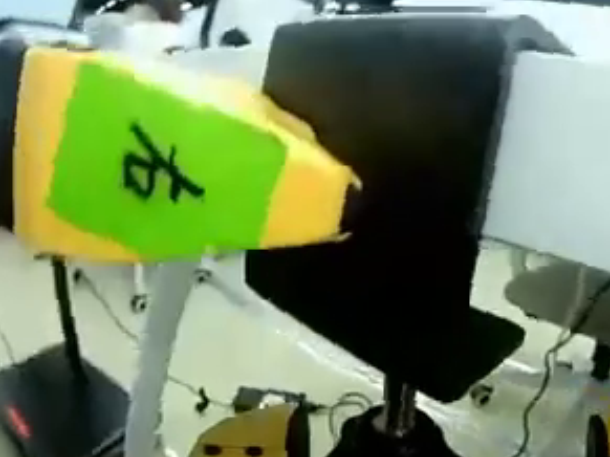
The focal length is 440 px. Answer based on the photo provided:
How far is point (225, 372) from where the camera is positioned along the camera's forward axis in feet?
3.985

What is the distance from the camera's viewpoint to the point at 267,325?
1.489 m

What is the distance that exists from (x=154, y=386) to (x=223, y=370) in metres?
0.515

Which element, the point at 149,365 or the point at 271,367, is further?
the point at 271,367

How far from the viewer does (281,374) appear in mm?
1228

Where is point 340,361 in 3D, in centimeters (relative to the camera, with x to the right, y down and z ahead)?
(9.1, 40.0, 130.0)

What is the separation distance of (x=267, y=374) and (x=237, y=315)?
1.182ft

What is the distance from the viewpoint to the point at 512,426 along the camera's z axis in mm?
969

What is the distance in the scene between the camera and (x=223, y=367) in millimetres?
1234

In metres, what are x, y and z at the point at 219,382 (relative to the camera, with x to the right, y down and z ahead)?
(-0.259, 0.415, 1.165)

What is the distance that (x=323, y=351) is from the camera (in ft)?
4.447

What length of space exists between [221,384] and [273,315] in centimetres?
44.9

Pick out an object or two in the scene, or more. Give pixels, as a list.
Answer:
- black clamp fixture [405, 189]

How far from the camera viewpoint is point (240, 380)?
118.4 centimetres

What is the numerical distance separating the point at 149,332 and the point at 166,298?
2.77 inches

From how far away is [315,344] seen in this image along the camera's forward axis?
1.394 meters

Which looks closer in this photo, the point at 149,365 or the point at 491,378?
the point at 149,365
